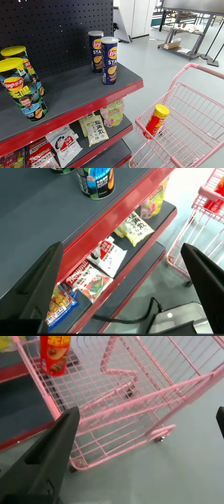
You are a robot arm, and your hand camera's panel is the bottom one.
Give the depth of the can at x=56, y=346 relative to the camera. No need to be exact. Don't use digits. -> forty-three centimetres
what is distance of the point at x=102, y=474 to the camera
No need to be exact. Don't use digits. -> one hundred two centimetres
Give me the depth of the point at x=16, y=402. No need to be exact. Don't use digits. -> one hundred centimetres
is the point at x=119, y=465 further away than 200 centimetres from cam -> no
Tell me how much more distant the point at x=183, y=419 is than the point at x=79, y=464. No need to be exact. Don't use digits. -> twenty-five centimetres
So how far away from us is the point at x=169, y=369 in this picture? No need to be exact. Don't use digits. -> one hundred thirty-eight centimetres
Tell me the distance from the viewpoint to the point at x=32, y=486. No need to be exact. Don't use digits. -> seven centimetres
